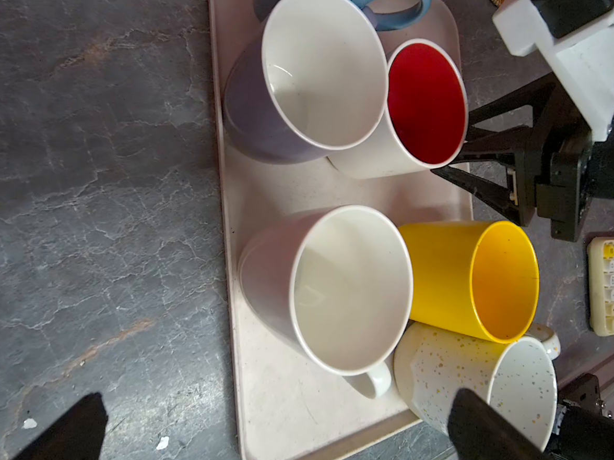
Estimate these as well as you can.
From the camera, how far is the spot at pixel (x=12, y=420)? about 19.1 centimeters
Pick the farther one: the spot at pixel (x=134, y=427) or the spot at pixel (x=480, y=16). the spot at pixel (x=480, y=16)
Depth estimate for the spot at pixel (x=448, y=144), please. about 25.7 centimeters
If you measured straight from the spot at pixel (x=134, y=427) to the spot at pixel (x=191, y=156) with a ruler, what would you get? about 17.3 centimeters
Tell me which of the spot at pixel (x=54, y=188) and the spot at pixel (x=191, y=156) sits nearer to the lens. the spot at pixel (x=54, y=188)
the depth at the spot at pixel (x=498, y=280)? about 29.0 centimeters
